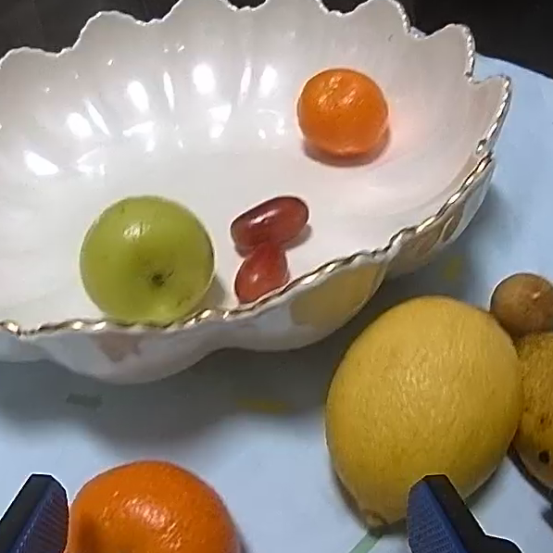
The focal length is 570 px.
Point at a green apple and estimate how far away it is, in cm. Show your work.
Location: (145, 257)
Edge pixels: (79, 261), (214, 261)
Size in pixels = 214 - 79 = 135 px
Physical size ~ 4.7 cm
Depth = focal length * physical size / size in pixels = 570 * 4.7 / 135 = 19.8 cm
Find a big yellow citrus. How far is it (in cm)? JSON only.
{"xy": [419, 408], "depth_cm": 13.1}
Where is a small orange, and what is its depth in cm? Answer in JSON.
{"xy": [341, 112], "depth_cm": 24.8}
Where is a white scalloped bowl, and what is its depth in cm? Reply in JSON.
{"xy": [22, 167], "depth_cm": 28.9}
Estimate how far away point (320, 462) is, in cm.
17.1
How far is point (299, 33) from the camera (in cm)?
30.0
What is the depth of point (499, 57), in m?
0.633
